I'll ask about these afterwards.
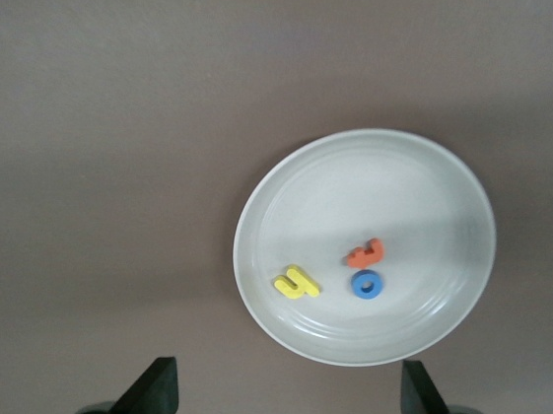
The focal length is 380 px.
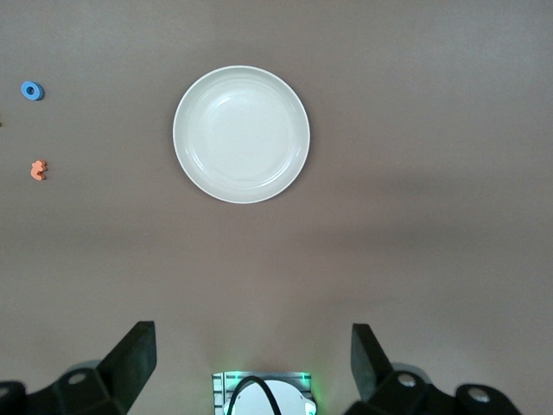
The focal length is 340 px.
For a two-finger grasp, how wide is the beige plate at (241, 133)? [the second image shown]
0.199 m
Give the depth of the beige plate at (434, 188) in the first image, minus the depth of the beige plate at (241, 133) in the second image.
-0.217 m
